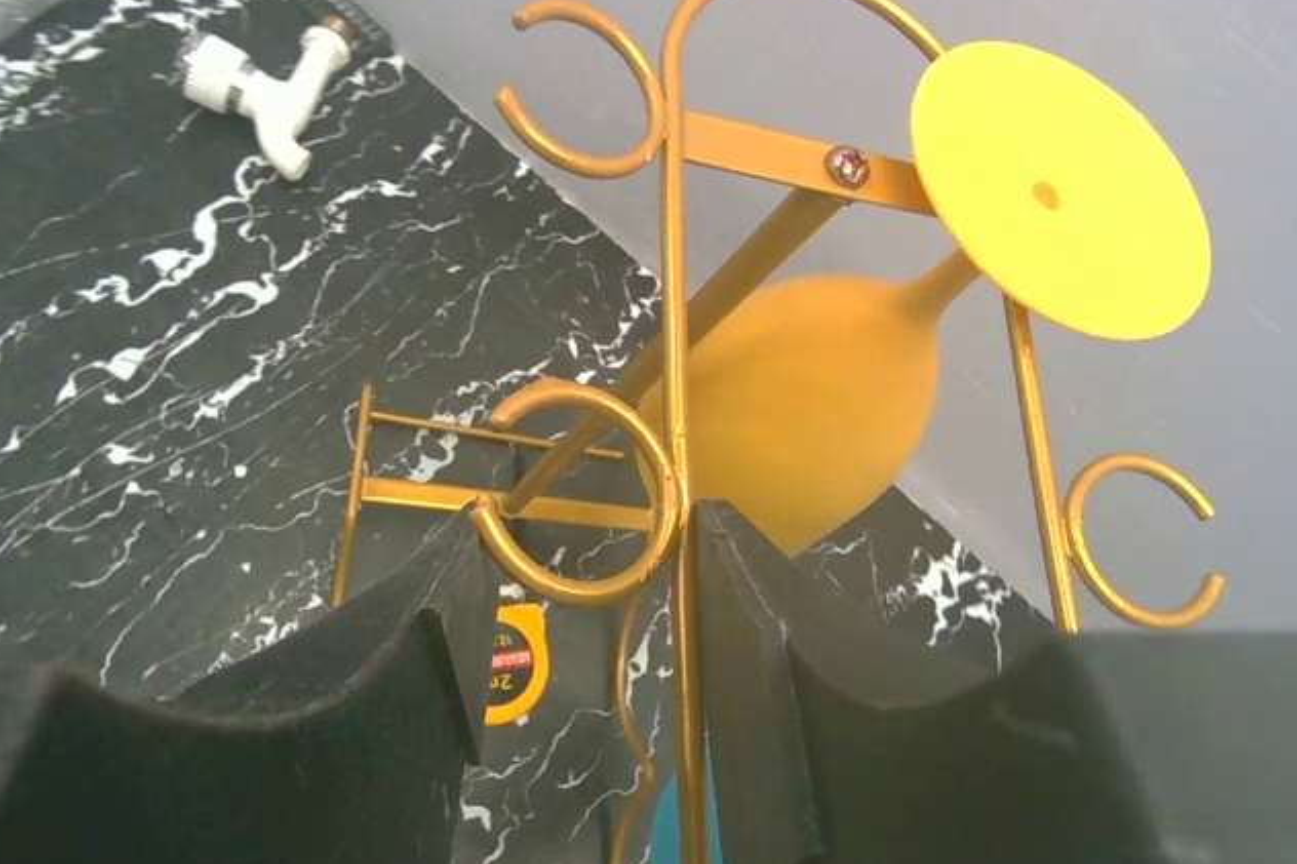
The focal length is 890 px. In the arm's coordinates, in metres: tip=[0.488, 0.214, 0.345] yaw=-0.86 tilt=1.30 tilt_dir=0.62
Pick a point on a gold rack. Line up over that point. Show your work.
Gold rack: at (834, 177)
Where the gripper would land: (386, 700)
Gap right in the picture ~ 0.052 m
Gap up in the picture ~ 0.069 m
Picture right, in the arm's axes = (cos(yaw), sin(yaw)) = (cos(-0.86), sin(-0.86)) = (0.652, -0.758)
Picture up, in the arm's axes = (-sin(yaw), cos(yaw)) = (0.758, 0.652)
Move = gap right * picture right + gap up * picture up = 0.052 * (0.652, -0.758) + 0.069 * (0.758, 0.652) = (0.086, 0.006) m
New position = tip + move = (0.488, 0.214) + (0.086, 0.006) = (0.574, 0.220) m
Distance to move = sqrt(0.086**2 + 0.006**2) = 0.086 m
Lined up to begin with (within 0.02 m)? 0.086 >= 0.02, so no
